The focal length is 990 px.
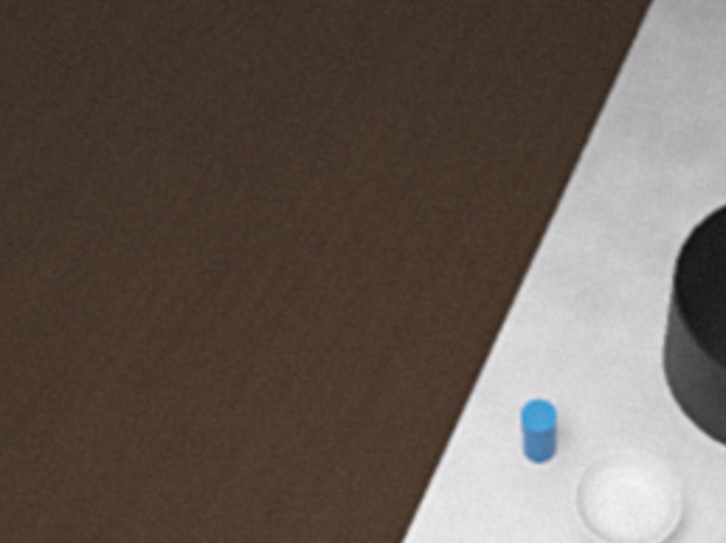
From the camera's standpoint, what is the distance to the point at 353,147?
212.6 cm

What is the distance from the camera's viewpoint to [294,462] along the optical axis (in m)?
1.724

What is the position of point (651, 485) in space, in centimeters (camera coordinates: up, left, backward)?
(-17.5, -23.5, -78.2)

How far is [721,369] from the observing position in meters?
0.717

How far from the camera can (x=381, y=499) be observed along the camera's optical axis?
1657mm

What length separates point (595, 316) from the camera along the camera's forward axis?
2.932 feet

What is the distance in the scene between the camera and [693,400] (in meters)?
0.789

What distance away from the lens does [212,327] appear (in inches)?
75.40

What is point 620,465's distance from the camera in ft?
2.595

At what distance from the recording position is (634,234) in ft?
3.084
